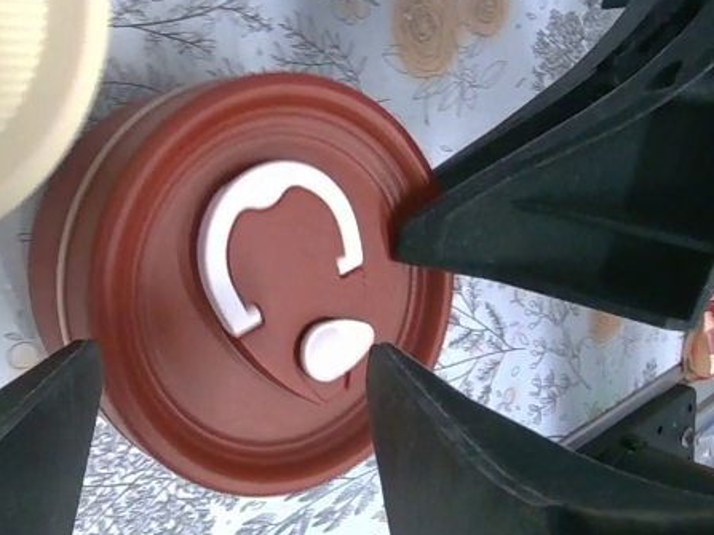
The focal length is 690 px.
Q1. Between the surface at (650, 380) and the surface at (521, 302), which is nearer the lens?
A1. surface at (521, 302)

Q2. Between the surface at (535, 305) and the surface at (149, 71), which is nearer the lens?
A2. surface at (149, 71)

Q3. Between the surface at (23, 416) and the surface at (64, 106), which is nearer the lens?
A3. surface at (23, 416)

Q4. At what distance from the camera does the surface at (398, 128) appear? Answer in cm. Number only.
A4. 20.1

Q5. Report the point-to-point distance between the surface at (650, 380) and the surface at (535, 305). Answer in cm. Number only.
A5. 15.1

